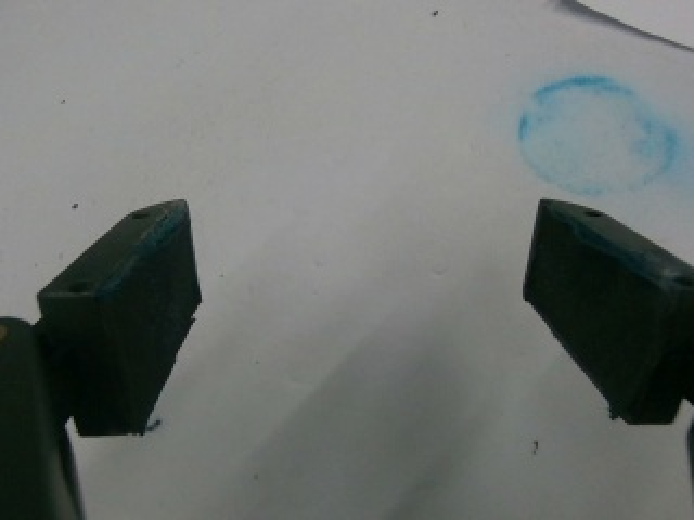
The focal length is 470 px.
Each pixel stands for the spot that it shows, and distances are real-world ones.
how far between the spot at column 126, row 313 and the spot at column 569, row 386
10.3 centimeters
Does the spot at column 621, row 180 or the spot at column 482, row 425 sit farther from the camera?
The spot at column 621, row 180
Which is the more faraway one, the spot at column 463, row 295 or the spot at column 486, row 76?
The spot at column 486, row 76
Tell me the distance between the camera and the spot at column 569, row 386.
11.8 centimeters
how much behind the spot at column 126, row 313 is the spot at column 306, row 252
7.4 centimeters
Judging from the image, how far is the spot at column 306, row 252 from the spot at column 463, row 295?
5.0 centimeters
Judging from the image, how far is the spot at column 482, row 425 from the spot at column 486, row 76?
12.1 centimeters
